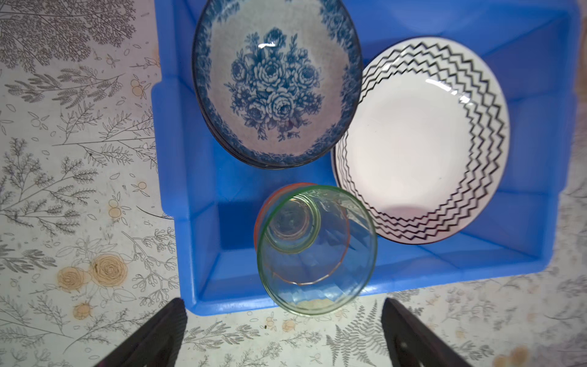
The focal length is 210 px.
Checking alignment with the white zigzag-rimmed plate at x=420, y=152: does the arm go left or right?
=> Right.
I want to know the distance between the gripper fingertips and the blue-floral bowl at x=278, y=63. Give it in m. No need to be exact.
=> 0.18 metres.
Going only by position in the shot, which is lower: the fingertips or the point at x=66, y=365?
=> The point at x=66, y=365.
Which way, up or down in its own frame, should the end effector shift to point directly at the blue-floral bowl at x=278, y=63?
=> Up.
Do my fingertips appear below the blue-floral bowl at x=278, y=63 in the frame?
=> Yes.
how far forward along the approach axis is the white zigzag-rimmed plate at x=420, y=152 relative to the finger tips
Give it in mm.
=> 191 millimetres.
